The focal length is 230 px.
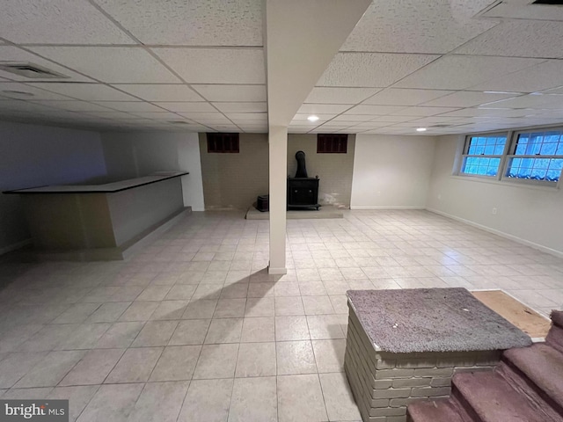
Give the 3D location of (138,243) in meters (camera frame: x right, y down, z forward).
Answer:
(-2.54, 0.59, 4.00)

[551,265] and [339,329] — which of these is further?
[551,265]

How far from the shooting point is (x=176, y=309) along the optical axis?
2539 millimetres

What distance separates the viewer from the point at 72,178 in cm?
515

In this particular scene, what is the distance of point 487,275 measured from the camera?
10.7ft

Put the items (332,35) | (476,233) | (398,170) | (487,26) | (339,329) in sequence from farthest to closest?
(398,170) > (476,233) > (339,329) > (487,26) > (332,35)

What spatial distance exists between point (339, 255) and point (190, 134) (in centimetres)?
503

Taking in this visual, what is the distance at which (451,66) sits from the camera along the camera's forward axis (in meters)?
1.42

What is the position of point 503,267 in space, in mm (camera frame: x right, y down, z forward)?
(3418, 873, 3473)

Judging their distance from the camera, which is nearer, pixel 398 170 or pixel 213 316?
pixel 213 316

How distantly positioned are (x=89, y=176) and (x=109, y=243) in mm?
3197

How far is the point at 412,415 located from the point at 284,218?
7.17 ft

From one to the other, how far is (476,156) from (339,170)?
324 cm

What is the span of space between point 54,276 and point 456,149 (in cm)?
858

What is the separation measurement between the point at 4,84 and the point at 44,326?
7.37ft

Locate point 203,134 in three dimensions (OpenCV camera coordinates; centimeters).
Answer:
(-213, -211, 619)

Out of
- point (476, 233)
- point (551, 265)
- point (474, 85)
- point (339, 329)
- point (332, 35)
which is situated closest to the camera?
point (332, 35)

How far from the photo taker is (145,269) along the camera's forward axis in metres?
3.39

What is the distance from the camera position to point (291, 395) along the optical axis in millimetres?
1649

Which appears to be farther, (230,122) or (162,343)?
(230,122)

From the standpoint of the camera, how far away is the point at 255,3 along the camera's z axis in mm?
847

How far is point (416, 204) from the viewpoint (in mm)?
7086

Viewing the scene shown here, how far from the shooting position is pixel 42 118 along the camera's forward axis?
3562 mm
